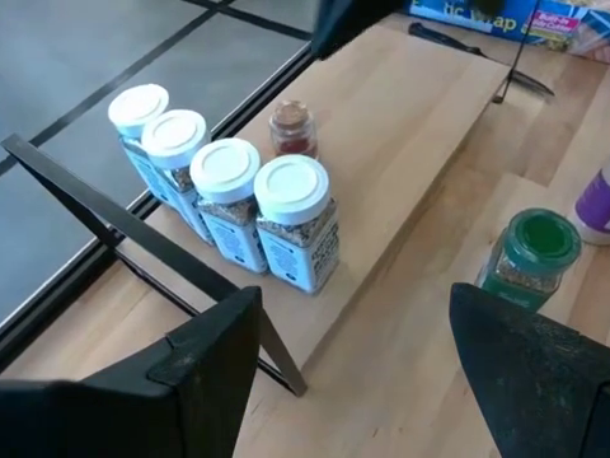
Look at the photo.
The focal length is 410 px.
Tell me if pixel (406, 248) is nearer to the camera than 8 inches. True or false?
False

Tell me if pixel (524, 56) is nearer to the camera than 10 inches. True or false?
False

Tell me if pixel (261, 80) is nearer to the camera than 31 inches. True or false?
False

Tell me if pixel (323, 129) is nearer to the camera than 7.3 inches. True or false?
False

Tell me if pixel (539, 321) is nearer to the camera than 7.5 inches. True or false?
True

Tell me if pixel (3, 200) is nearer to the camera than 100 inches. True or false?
True

